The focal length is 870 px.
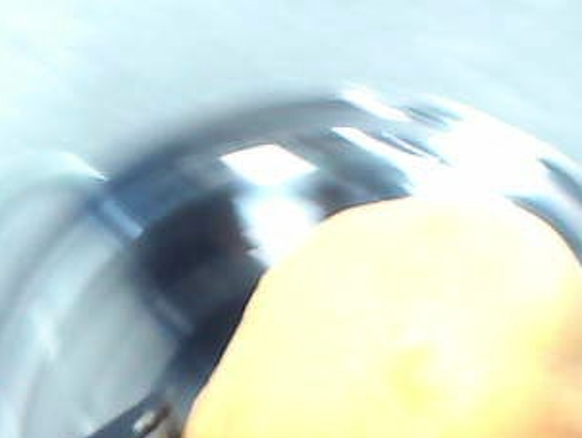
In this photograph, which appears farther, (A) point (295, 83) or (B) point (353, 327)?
(A) point (295, 83)

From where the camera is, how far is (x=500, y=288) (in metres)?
0.112

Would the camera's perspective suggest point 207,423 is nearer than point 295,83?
Yes

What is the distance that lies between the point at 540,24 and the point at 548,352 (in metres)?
0.442

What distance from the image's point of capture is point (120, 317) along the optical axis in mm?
360

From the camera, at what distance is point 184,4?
0.544 metres

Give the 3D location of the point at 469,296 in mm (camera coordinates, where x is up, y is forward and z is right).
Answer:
(-10, 110, 23)

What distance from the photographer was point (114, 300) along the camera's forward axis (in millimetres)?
359

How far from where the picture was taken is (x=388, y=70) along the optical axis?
1.659 feet

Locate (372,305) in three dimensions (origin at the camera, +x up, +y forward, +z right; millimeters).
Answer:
(-11, 110, 10)

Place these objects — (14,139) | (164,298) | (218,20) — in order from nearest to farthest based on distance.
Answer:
1. (164,298)
2. (14,139)
3. (218,20)

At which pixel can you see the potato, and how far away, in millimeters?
(396, 423), 97 millimeters

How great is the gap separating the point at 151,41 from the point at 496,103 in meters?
0.206

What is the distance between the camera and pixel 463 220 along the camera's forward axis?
0.122 m

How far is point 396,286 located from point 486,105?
393mm

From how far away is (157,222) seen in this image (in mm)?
353

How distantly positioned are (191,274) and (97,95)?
0.190 meters

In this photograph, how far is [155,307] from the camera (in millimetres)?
363
